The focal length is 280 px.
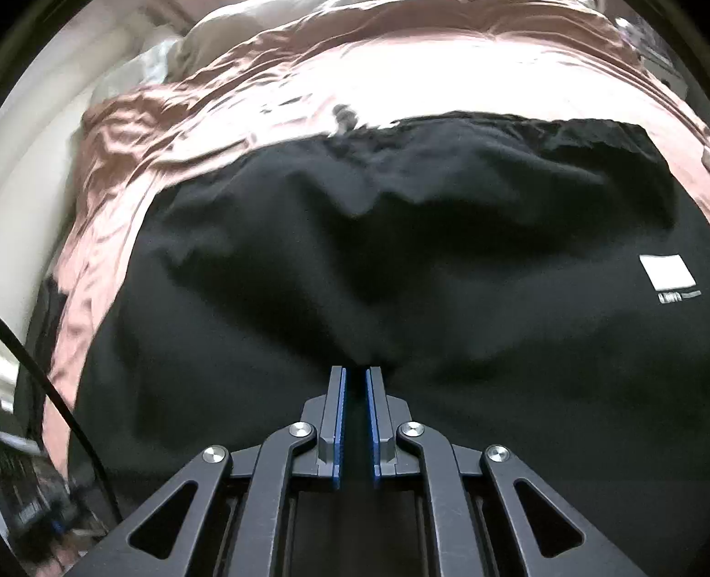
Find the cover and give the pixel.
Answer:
(313, 77)

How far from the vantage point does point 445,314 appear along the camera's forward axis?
0.13 m

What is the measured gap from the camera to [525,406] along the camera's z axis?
0.345 feet

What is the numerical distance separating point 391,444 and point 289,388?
63 millimetres

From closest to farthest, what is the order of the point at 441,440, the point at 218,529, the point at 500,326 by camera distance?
the point at 218,529 → the point at 441,440 → the point at 500,326

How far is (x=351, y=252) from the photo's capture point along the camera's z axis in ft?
0.44

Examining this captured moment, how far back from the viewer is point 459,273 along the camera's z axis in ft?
0.43

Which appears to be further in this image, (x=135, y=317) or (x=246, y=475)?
(x=135, y=317)

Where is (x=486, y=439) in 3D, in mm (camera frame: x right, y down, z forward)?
(56, 64, 102)

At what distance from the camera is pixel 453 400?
0.374ft

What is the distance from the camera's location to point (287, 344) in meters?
0.13

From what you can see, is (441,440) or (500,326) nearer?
(441,440)

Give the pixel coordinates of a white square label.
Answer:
[668,271]

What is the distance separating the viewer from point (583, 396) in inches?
3.86

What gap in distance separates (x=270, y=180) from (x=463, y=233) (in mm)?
102

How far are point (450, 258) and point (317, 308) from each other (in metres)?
0.07

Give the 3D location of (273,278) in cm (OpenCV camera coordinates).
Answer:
(-3.8, -0.5, 13.1)

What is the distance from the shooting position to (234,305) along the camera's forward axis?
0.450 ft

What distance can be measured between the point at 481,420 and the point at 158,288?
18.2cm
